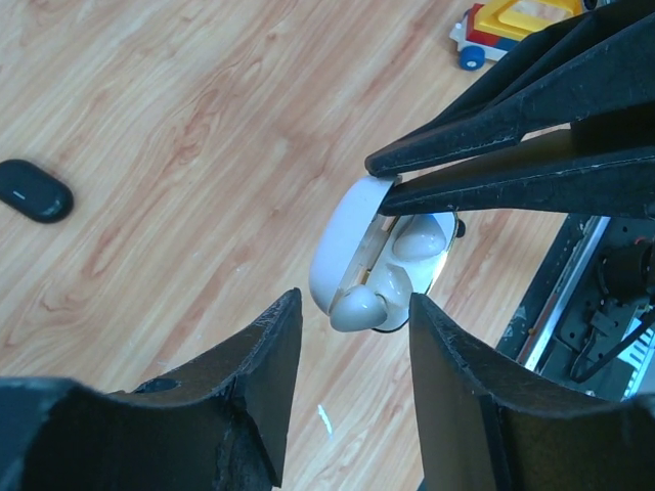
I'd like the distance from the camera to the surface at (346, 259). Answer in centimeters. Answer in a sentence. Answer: In this image, the depth of the surface at (346, 259) is roughly 13.9 cm.
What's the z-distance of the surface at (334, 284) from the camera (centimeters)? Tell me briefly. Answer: The camera depth at the surface at (334, 284) is 14.1 cm.
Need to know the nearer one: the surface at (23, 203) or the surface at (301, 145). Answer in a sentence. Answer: Between the surface at (23, 203) and the surface at (301, 145), the one closer to the camera is the surface at (23, 203).
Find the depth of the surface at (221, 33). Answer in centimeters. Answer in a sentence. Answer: From the viewpoint of this photo, the surface at (221, 33) is 44.8 cm away.
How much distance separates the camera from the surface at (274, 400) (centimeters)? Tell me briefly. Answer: The depth of the surface at (274, 400) is 9.8 cm.
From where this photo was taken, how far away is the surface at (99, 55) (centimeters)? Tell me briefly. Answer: The camera depth at the surface at (99, 55) is 42.8 cm.
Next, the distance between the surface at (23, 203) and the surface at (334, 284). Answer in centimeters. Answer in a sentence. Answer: Measured in 3D, the distance from the surface at (23, 203) to the surface at (334, 284) is 35.0 cm.
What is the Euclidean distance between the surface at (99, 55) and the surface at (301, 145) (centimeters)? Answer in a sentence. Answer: The distance from the surface at (99, 55) to the surface at (301, 145) is 20.3 cm.
